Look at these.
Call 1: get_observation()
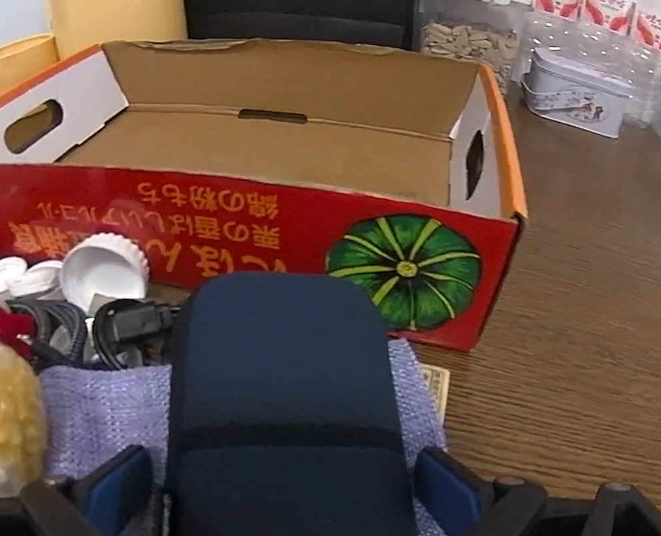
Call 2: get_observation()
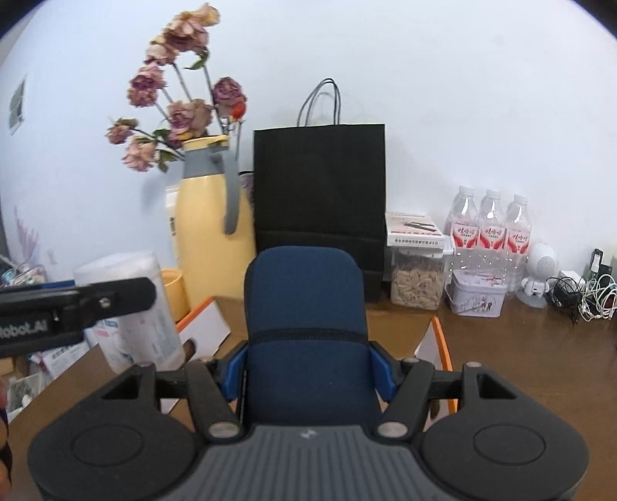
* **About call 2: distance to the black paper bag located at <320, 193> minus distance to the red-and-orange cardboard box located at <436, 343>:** 18.7 centimeters
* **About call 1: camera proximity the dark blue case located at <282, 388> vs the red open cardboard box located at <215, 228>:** the dark blue case
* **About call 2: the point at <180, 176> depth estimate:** 69.0 centimeters
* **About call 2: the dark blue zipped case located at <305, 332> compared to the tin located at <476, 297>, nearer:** the dark blue zipped case
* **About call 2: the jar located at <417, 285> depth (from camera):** 49.3 centimeters
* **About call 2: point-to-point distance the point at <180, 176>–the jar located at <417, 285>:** 64.8 centimeters
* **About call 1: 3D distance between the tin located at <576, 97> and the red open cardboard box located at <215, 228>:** 42.4 centimeters
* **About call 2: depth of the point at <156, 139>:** 48.9 centimeters
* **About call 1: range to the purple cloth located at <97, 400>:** 15.1 centimeters
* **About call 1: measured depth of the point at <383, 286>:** 19.5 centimeters
